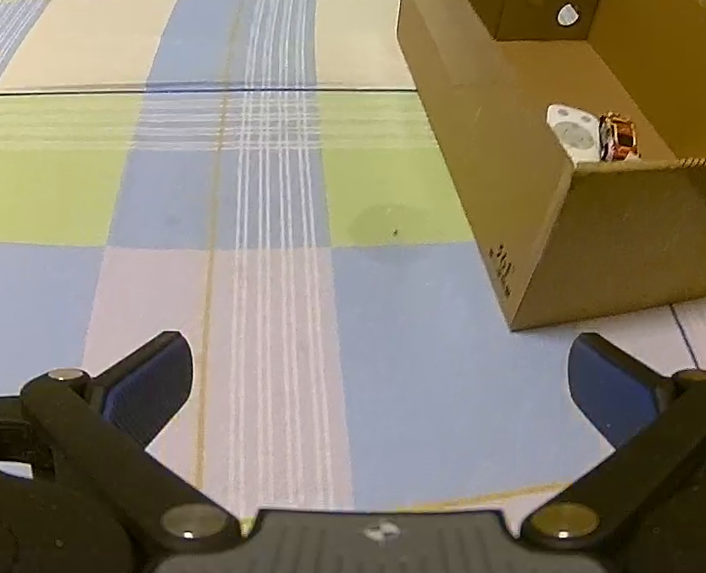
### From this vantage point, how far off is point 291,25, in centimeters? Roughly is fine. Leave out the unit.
56

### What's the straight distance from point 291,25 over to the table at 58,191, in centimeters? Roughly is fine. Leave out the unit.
28

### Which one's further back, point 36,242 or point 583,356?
point 36,242

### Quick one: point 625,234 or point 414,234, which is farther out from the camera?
point 414,234

